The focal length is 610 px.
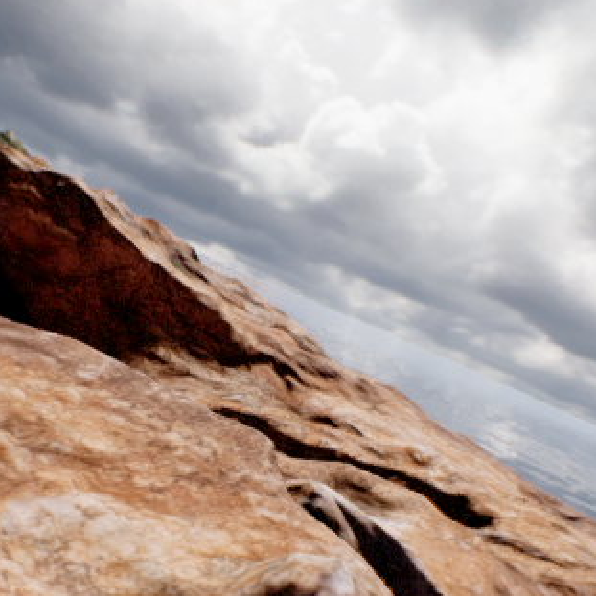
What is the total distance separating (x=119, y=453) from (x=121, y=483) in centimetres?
166

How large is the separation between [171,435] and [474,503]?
19945 millimetres

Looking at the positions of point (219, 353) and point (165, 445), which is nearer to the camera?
point (165, 445)

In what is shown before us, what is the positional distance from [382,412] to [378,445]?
1183 cm

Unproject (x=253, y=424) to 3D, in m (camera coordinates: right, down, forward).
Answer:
(-2.59, 7.43, 34.82)

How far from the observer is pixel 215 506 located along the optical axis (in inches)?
732

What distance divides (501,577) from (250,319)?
37039 mm

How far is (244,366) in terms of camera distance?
4259 cm

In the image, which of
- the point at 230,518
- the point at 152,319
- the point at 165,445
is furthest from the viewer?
the point at 152,319

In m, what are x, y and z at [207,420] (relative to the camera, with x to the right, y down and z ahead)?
(-3.60, 4.93, 23.71)

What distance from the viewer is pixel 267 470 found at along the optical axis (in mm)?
21853

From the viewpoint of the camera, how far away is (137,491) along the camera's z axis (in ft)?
58.4

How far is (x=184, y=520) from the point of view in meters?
17.3

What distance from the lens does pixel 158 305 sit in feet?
131

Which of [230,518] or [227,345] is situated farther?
[227,345]

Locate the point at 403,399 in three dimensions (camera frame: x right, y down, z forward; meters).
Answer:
(8.86, 9.13, 54.10)

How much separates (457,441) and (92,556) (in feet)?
142

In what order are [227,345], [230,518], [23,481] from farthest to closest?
[227,345]
[230,518]
[23,481]

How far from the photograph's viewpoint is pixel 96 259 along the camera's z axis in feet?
126

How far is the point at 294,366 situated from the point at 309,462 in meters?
19.5

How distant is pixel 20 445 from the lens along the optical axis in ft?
57.6

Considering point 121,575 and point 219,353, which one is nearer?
point 121,575

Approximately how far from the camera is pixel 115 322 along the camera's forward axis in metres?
37.4
